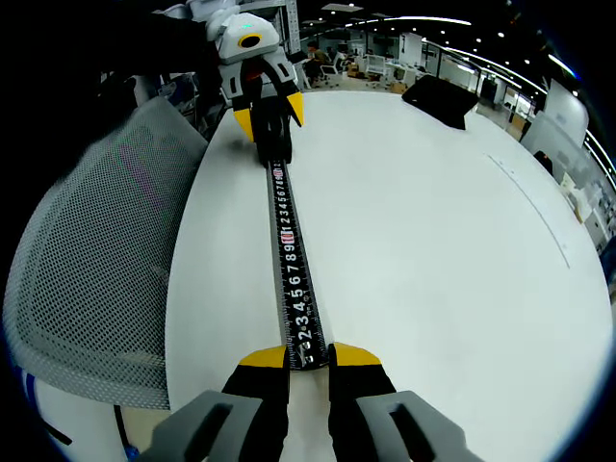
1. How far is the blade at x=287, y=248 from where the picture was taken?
Around 16.5 centimeters
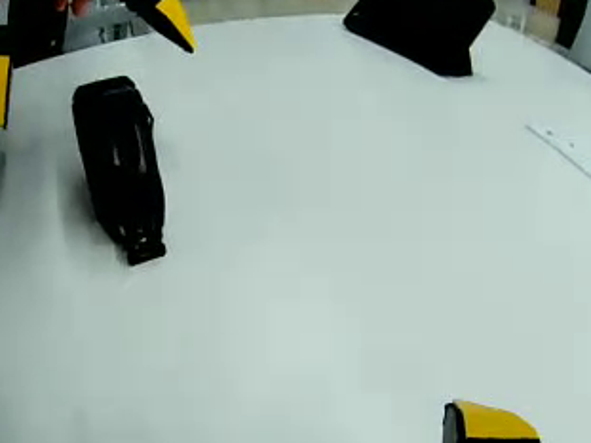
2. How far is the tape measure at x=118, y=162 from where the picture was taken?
Around 21.0 centimeters
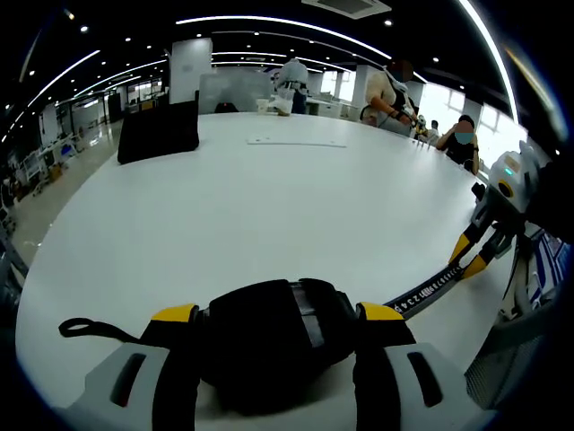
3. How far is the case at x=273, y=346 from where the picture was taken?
Around 5.4 centimeters
